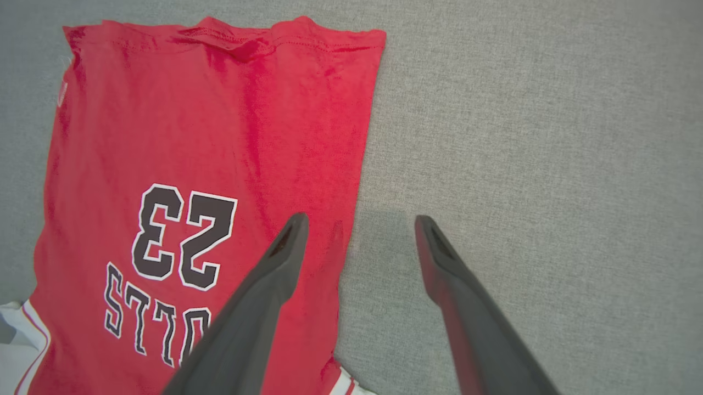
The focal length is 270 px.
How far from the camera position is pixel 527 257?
0.653ft

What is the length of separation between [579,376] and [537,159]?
0.165m

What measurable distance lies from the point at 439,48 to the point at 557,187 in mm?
144

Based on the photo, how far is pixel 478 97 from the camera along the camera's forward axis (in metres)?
0.212

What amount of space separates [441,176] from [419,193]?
0.071ft

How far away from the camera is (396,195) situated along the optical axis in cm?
21.2

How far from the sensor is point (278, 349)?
0.697ft

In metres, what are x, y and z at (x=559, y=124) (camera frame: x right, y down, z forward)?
(0.161, -0.055, 0.204)

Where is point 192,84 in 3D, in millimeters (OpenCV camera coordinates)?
(-143, -102, 240)

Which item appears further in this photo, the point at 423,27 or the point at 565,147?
the point at 423,27

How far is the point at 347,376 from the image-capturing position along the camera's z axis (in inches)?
8.22

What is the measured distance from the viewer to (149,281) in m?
0.234

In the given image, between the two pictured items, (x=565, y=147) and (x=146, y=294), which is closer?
(x=565, y=147)

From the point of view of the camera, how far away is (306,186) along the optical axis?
21.7cm

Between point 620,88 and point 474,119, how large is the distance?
11.9 cm

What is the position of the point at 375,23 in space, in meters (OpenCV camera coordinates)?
(0.021, -0.149, 0.230)

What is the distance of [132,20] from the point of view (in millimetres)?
261

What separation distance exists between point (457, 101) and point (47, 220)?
0.402 meters

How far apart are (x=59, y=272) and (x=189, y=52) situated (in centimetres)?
25.0

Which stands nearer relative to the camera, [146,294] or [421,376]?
[421,376]

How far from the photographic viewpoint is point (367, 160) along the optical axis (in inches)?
8.51
